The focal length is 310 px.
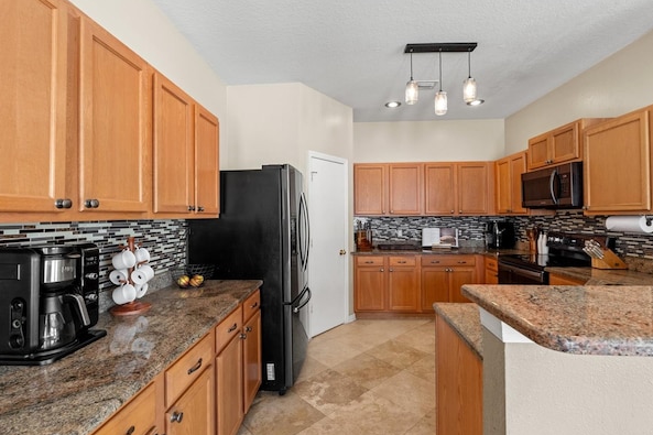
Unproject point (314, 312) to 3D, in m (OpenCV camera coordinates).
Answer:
(-0.13, 1.03, 3.36)

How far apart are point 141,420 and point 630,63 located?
379cm

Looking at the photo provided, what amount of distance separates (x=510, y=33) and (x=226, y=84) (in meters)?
2.52

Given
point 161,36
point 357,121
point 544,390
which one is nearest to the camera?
point 544,390

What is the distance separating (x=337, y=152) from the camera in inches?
143

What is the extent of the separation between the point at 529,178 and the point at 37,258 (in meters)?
3.82

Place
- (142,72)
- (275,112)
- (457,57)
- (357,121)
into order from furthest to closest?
(357,121)
(275,112)
(457,57)
(142,72)

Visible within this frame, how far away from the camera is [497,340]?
2.52 ft

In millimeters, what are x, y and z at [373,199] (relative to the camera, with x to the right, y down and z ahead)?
(647, -243, 4187)

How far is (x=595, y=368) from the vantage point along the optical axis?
706mm

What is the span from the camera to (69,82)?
0.99m

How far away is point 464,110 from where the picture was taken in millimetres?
3955

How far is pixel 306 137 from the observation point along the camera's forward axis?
3.18 meters

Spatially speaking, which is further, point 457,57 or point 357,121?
point 357,121

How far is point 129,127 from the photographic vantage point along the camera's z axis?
1.29 metres

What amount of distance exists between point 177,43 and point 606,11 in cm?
293

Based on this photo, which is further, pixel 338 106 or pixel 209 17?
pixel 338 106

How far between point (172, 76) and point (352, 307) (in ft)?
10.2

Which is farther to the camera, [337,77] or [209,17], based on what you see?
[337,77]

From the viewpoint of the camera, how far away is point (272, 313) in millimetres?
2230

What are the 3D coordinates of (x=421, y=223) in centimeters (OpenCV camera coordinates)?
(137, 8, 443)

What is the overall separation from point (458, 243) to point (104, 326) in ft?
13.7

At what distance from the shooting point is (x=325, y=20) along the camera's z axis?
2094 millimetres
